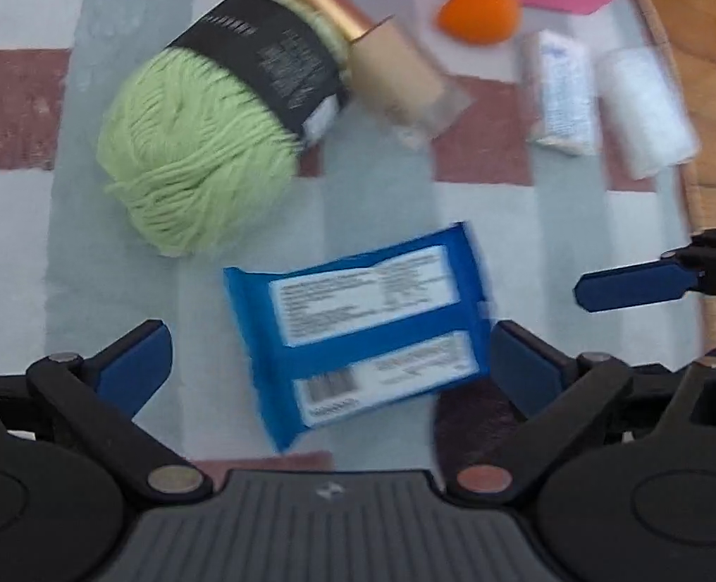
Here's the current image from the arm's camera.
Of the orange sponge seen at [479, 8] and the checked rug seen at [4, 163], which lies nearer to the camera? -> the checked rug
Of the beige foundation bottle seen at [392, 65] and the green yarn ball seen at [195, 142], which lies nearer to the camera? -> the green yarn ball
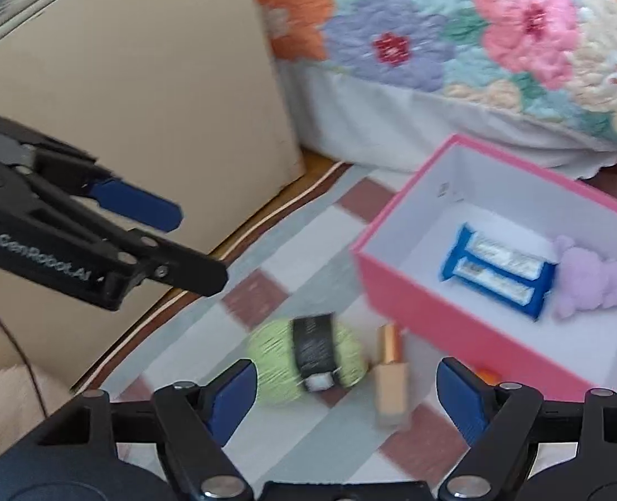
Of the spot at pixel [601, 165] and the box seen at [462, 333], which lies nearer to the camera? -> the box seen at [462, 333]
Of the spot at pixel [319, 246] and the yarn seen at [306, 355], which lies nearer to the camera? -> the yarn seen at [306, 355]
